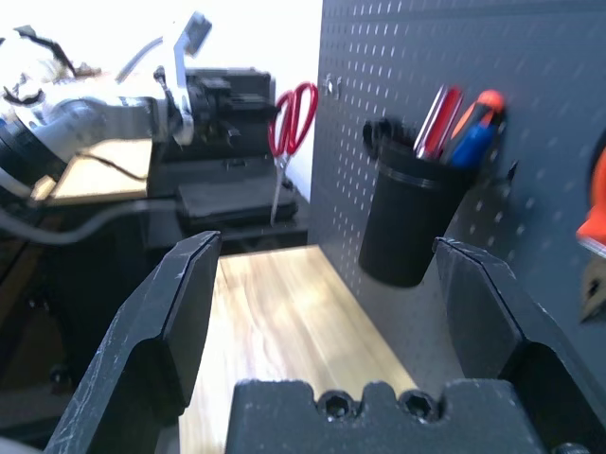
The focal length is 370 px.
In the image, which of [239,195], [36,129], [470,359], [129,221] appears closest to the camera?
[470,359]

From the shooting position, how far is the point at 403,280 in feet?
1.061

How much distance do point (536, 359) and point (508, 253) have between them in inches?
10.87

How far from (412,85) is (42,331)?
149.0 centimetres

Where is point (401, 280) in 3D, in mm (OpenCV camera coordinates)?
(87, 45, 323)

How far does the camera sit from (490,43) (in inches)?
12.51

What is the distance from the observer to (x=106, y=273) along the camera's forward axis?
2.864 ft

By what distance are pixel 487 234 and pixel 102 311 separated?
35.41 inches

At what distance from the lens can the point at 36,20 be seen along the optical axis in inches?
68.51

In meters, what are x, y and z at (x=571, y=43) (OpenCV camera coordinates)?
(0.185, -0.125, 0.255)

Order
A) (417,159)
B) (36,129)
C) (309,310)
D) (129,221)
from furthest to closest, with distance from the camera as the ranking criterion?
(129,221)
(309,310)
(36,129)
(417,159)

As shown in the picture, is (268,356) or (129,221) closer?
(268,356)

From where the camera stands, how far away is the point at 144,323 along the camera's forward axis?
8.1 cm

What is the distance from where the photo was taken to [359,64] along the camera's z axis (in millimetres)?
539

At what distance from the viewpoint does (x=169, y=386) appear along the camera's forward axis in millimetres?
87

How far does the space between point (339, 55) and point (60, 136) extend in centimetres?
41.9

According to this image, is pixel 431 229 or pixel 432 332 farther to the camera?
pixel 432 332

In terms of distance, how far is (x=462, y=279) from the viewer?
0.107m

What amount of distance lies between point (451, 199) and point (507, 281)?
20.8 cm

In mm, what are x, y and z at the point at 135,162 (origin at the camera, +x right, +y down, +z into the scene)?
(-365, -148, 841)

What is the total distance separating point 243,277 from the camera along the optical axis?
2.225 ft

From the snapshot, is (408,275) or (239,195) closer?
(408,275)

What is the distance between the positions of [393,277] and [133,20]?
205.4cm
